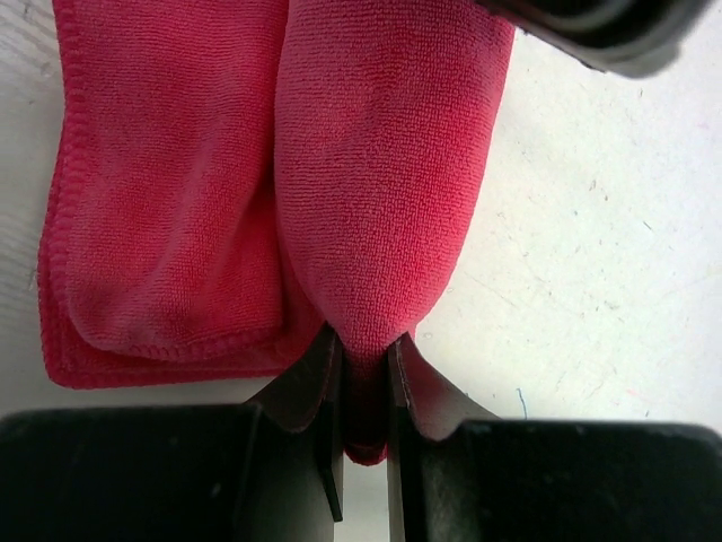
What depth would a depth sensor at the camera report for point <339, 156>? Round it. Answer: Approx. 12 centimeters
What depth would a depth sensor at the camera report for point <694, 277>? Round it. Answer: Approx. 33 centimeters
What depth would a depth sensor at the camera report for point <258, 255>? Round it. Answer: Approx. 15 centimeters
What depth would a depth sensor at the camera report for point <491, 285>? Round it. Answer: Approx. 23 centimeters
What depth would a depth sensor at the camera report for point <480, 42>? Round it. Answer: Approx. 12 centimeters
